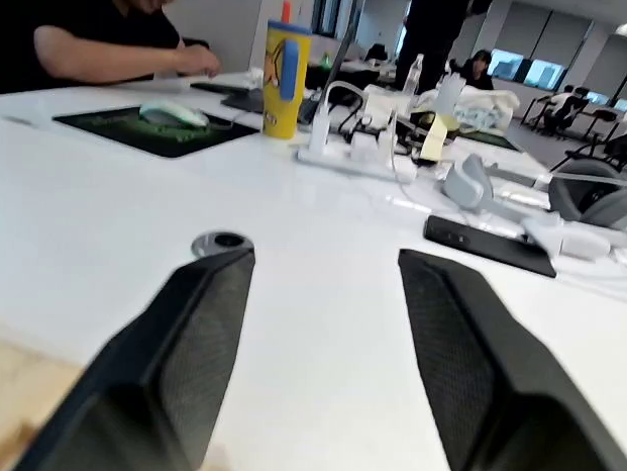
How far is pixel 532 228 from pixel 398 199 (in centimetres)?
17.6

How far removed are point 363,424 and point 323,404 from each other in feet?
0.081

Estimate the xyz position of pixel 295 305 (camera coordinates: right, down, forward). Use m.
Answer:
(-0.014, 0.054, 0.234)

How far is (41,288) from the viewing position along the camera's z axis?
20.1cm

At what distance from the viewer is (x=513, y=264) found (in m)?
0.352

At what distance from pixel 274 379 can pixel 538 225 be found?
0.401m

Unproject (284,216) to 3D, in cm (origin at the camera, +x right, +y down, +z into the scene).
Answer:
(-3.2, -2.1, 34.1)

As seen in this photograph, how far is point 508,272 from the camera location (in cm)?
33.8

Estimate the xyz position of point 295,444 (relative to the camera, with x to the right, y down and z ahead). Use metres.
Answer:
(-0.009, 0.107, 0.153)

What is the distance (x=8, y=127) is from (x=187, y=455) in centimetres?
51.1

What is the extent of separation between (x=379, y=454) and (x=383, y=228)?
9.71 inches

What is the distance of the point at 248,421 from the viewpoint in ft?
0.519

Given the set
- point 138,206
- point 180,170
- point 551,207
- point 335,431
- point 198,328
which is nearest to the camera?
point 198,328

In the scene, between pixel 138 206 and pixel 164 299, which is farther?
pixel 138 206

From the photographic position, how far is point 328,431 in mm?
162

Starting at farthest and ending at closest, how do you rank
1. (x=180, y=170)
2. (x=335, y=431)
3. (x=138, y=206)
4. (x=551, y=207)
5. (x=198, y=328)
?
(x=551, y=207) → (x=180, y=170) → (x=138, y=206) → (x=335, y=431) → (x=198, y=328)

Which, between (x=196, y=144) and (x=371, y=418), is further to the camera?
(x=196, y=144)

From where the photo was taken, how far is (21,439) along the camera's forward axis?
0.375 ft

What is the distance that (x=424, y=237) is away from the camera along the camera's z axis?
36.8 cm

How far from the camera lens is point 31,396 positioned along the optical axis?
0.128m

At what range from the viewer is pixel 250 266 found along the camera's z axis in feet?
0.311

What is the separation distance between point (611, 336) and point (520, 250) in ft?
0.432

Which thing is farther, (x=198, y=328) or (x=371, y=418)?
(x=371, y=418)
